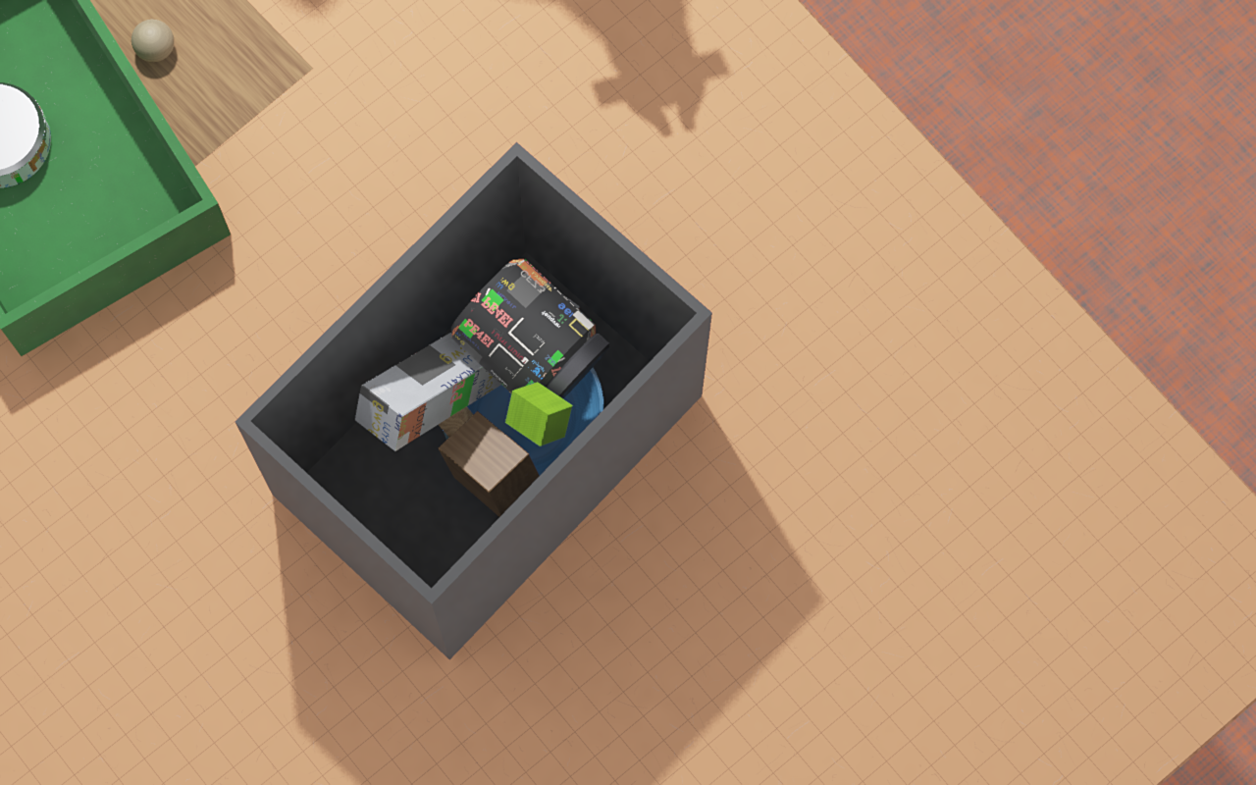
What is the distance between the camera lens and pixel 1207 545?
2095 mm

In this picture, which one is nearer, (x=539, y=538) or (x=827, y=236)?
(x=539, y=538)

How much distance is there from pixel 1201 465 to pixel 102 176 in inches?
37.21

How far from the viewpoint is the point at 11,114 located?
7.062 ft

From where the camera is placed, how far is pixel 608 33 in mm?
2218

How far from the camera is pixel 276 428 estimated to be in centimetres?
195.3

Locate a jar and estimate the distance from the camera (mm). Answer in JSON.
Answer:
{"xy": [528, 332], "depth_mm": 1952}

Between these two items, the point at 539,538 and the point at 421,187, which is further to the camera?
the point at 421,187

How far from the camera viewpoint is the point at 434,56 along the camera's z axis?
2.211 metres

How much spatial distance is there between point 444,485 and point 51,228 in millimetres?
400

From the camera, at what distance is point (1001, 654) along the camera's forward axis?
2.069m

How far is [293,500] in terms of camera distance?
2.011 m

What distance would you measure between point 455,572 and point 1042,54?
1.544 metres

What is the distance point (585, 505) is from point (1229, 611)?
52.5 cm

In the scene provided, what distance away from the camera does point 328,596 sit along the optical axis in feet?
6.817

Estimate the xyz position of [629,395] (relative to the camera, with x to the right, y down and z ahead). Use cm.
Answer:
(0.1, 0.3, 189.8)

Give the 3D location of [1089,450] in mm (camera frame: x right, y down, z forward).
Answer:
(378, 48, 2117)
